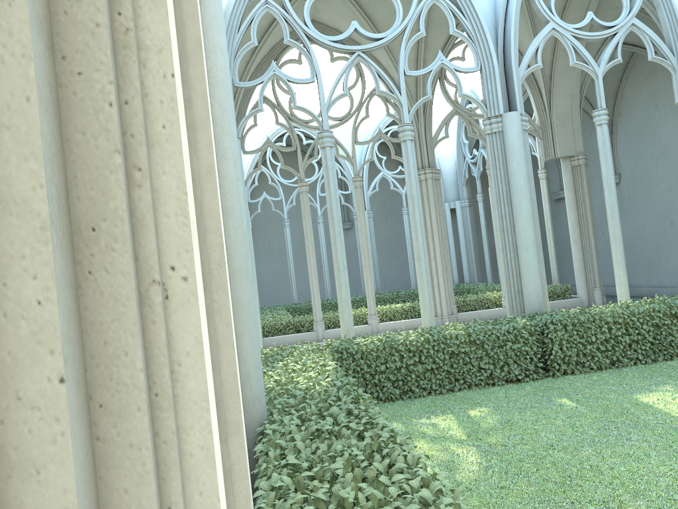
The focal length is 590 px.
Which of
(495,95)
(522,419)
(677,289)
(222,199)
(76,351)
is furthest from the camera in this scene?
(677,289)

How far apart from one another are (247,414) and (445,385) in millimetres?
4657

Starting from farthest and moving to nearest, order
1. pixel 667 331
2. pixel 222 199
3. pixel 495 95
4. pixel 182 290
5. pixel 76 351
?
pixel 495 95 > pixel 667 331 > pixel 222 199 > pixel 182 290 > pixel 76 351

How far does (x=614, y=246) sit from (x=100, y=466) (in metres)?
10.4

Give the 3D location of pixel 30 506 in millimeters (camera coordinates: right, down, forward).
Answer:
(-182, 148, 346)

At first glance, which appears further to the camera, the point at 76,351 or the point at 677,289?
the point at 677,289

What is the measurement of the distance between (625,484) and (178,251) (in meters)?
4.82

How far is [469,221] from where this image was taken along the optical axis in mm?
22102

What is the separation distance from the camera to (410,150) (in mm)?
9166

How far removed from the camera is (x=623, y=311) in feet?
27.5

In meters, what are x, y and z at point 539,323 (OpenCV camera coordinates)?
(2.89, 0.99, 8.46)

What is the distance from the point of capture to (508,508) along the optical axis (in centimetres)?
419

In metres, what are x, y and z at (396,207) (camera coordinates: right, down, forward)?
(2.62, -2.17, 26.89)

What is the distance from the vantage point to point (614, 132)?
19486 millimetres

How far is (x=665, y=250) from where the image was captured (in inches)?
699

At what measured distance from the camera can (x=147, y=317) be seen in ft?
1.36

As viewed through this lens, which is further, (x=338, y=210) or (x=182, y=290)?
(x=338, y=210)

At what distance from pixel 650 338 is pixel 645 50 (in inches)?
435

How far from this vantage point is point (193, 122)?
2.77ft

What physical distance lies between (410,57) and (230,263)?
1061 centimetres

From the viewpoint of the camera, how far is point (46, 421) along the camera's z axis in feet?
1.15

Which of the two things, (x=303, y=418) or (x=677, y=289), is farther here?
(x=677, y=289)

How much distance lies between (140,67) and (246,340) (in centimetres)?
380
